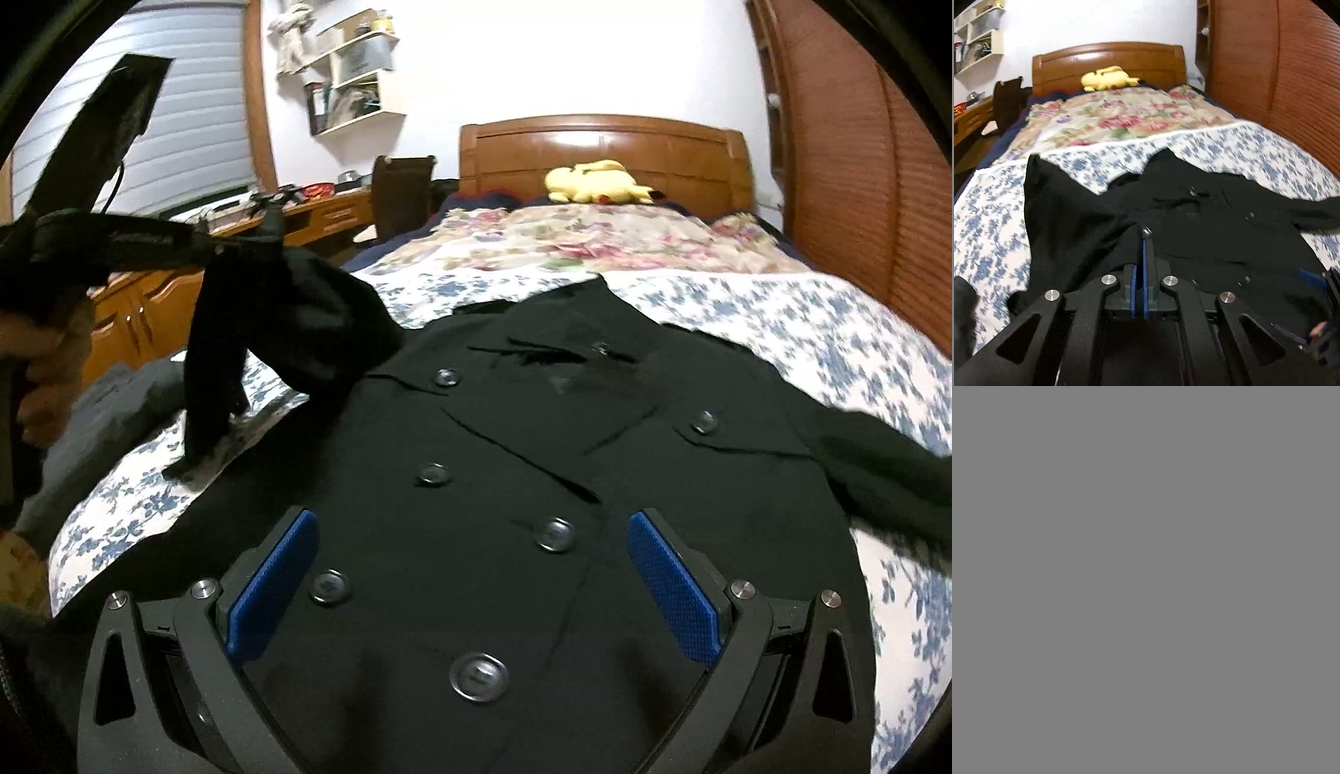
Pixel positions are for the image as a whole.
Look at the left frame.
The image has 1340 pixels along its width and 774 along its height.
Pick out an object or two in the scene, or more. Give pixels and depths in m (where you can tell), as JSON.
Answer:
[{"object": "black double-breasted coat", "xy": [536, 454], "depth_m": 0.249}, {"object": "yellow plush toy", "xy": [598, 182], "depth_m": 1.260}, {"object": "floral quilt", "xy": [595, 239]}, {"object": "blue-flowered bedspread", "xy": [804, 334]}, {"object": "wooden desk", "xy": [314, 221], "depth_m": 1.378}, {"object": "sleeve", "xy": [269, 322], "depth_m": 0.237}]

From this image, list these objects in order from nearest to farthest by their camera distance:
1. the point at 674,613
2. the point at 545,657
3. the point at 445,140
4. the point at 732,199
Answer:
1. the point at 674,613
2. the point at 545,657
3. the point at 732,199
4. the point at 445,140

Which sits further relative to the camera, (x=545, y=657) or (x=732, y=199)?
(x=732, y=199)

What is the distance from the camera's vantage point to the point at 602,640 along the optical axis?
0.427ft

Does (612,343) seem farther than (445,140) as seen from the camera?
No

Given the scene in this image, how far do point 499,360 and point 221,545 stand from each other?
11.32 inches

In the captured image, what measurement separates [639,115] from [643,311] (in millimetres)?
1588

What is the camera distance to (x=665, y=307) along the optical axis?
1.464 ft

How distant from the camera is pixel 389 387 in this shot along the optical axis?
33.0 centimetres

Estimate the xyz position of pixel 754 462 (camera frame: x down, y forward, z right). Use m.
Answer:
(0.038, 0.194, 0.193)

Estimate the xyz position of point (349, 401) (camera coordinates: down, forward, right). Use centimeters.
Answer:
(-0.4, 31.5, -10.9)

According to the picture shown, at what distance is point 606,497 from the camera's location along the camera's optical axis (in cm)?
20.6

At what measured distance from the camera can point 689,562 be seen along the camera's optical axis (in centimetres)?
7.5

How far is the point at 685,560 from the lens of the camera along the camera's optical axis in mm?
77

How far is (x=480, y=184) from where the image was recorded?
160.1 centimetres

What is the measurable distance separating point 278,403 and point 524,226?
3.593 ft

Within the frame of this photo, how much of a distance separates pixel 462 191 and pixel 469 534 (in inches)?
73.51

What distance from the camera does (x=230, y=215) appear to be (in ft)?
4.165
